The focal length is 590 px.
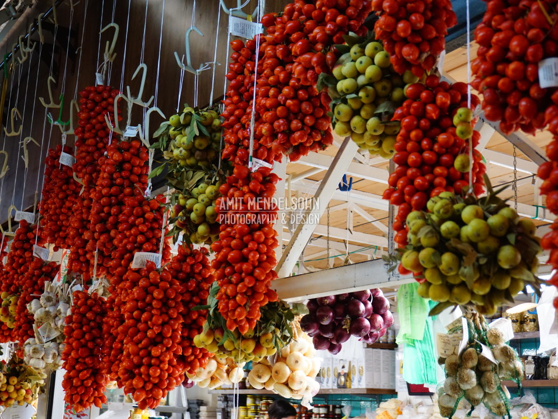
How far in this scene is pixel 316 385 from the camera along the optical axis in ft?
9.11

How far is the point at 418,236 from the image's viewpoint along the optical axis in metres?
1.30

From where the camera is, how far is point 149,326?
2.22 metres

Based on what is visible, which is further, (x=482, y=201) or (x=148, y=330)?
(x=148, y=330)

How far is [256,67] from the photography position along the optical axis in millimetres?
2142

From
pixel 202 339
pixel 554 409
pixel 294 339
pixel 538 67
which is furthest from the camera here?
pixel 554 409

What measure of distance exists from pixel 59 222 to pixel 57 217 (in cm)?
4

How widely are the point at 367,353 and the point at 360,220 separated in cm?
129

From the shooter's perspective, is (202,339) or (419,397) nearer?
(202,339)

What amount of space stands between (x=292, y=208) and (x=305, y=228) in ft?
0.34

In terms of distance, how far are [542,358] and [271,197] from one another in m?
3.42

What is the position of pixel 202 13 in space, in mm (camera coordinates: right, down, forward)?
(-428, -1096, 3306)

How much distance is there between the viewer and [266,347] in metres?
2.05

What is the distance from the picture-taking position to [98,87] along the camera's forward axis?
3.24 meters

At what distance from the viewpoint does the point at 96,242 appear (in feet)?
9.28

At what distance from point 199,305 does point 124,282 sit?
0.49m

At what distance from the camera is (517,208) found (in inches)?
174

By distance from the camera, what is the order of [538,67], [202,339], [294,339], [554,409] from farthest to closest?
[554,409], [294,339], [202,339], [538,67]

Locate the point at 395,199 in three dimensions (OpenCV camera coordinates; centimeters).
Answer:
(28, -2, 145)

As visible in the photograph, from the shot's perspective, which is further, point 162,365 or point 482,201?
point 162,365

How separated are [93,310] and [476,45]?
2112mm

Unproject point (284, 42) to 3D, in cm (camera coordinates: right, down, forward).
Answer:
(2, -58, 205)

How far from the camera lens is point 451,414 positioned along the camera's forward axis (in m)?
2.26
